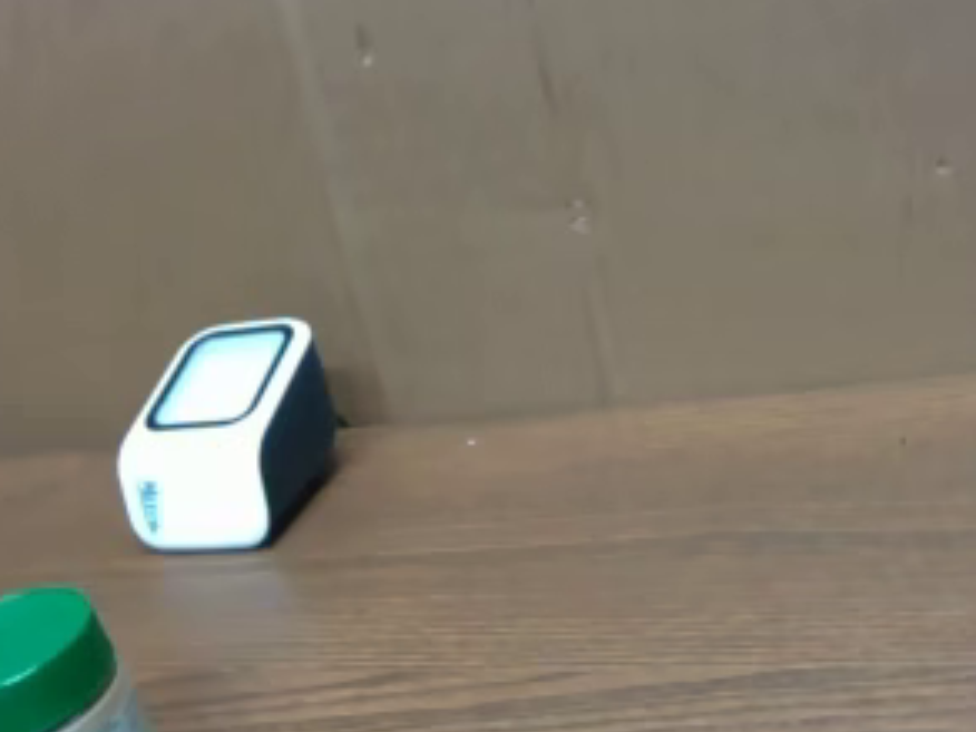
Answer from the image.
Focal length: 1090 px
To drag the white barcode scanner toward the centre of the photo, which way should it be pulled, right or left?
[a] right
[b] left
a
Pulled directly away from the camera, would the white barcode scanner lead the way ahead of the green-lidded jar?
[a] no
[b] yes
b
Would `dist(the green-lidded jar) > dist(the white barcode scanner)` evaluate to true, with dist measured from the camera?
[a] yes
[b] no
b
